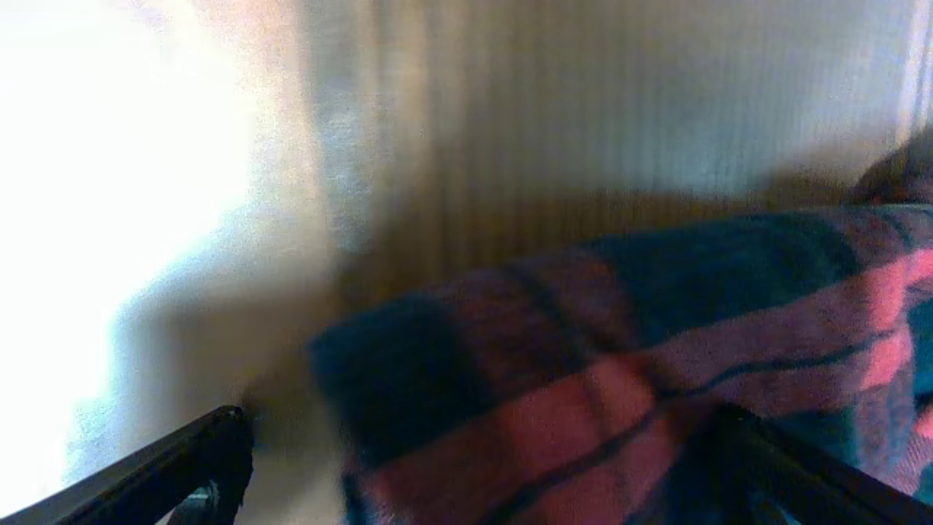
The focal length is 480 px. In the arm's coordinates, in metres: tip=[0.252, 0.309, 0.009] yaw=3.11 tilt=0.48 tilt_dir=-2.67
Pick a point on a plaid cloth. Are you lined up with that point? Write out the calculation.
Plaid cloth: at (613, 394)
Going straight down, the gripper lands at: (465, 431)
Error right in the picture ≈ 0.017 m
Error up in the picture ≈ 0.016 m
Picture right, in the arm's axes = (cos(yaw), sin(yaw)) = (cos(3.11), sin(3.11)) = (-1.000, 0.032)
Picture up, in the arm's axes = (-sin(yaw), cos(yaw)) = (-0.032, -1.000)
Move = error right × picture right + error up × picture up = 0.017 × (-1.000, 0.032) + 0.016 × (-0.032, -1.000) = (-0.018, -0.015) m
New position = tip + move = (0.252, 0.309) + (-0.018, -0.015) = (0.234, 0.294) m
Length of the move = √((-0.018)² + (-0.015)²) = 0.023 m
Lined up (within 0.02 m)? 0.023 ≥ 0.02, so no
